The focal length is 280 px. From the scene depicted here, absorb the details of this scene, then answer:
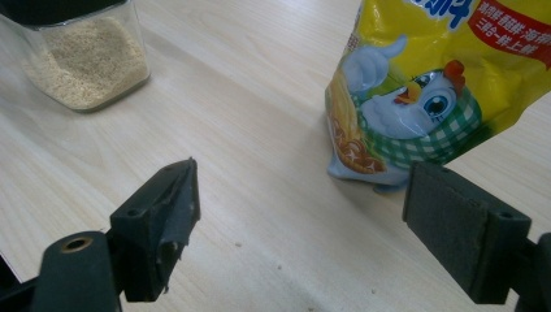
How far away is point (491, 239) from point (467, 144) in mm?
72

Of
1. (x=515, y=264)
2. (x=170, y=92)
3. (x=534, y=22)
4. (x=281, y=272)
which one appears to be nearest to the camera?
(x=515, y=264)

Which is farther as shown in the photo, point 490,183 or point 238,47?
point 238,47

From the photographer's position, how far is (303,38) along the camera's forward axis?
317mm

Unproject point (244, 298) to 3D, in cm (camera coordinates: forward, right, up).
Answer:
(14.2, -1.5, -7.2)

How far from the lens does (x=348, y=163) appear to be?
0.552ft

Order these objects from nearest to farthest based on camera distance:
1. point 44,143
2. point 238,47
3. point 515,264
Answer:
point 515,264
point 44,143
point 238,47

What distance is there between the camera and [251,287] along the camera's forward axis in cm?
14.5

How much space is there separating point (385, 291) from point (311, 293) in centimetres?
4.1

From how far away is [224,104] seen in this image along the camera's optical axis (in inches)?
9.12

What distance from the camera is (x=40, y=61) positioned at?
0.591 feet

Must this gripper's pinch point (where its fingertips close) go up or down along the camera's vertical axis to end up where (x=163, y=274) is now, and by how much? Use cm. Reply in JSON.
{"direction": "down", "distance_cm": 2.1}

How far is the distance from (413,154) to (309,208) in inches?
2.75

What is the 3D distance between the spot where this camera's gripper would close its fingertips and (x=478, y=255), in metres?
0.063

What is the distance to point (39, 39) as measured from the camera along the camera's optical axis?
0.167 metres

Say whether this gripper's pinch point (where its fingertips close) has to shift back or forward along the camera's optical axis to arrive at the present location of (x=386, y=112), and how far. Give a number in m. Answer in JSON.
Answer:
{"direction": "forward", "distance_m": 0.030}

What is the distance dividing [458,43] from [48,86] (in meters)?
0.249

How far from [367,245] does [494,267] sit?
0.343 ft

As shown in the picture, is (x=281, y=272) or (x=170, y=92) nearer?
(x=281, y=272)

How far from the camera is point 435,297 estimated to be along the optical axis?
0.498ft

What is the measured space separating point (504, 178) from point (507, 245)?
192 millimetres

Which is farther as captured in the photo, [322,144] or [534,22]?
[322,144]

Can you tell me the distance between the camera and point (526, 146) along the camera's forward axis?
0.240 metres

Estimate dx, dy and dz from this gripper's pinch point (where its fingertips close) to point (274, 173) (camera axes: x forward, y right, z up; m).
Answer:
(0.081, -0.009, -0.006)

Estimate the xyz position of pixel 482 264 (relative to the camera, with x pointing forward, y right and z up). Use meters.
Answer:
(0.067, 0.050, -0.026)

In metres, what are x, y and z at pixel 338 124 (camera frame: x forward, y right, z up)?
(0.172, 0.039, 0.019)

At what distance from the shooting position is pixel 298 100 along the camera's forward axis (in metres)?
0.245
